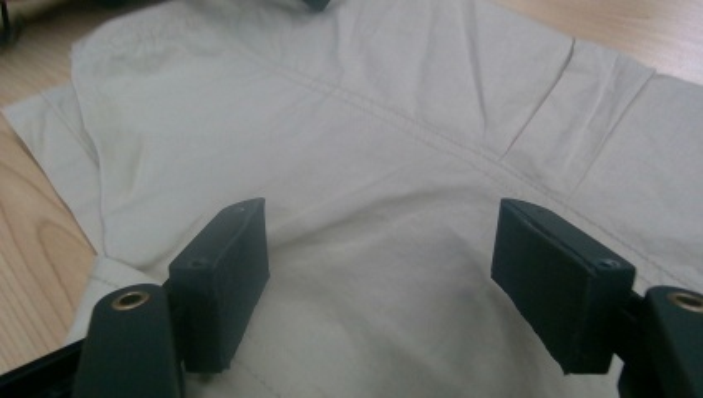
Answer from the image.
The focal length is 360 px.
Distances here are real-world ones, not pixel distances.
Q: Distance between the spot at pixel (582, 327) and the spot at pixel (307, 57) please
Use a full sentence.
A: A straight line from the spot at pixel (582, 327) to the spot at pixel (307, 57) would be 16.5 cm long.
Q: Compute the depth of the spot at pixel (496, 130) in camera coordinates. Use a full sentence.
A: The estimated depth of the spot at pixel (496, 130) from the camera is 14.4 cm.
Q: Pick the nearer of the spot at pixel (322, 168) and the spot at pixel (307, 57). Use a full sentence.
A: The nearer to the camera, of the spot at pixel (322, 168) and the spot at pixel (307, 57), is the spot at pixel (322, 168).
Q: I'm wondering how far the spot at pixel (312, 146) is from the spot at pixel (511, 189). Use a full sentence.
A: Measured in 3D, the distance from the spot at pixel (511, 189) to the spot at pixel (312, 146) is 8.0 cm.
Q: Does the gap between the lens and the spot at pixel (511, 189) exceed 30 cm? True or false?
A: false
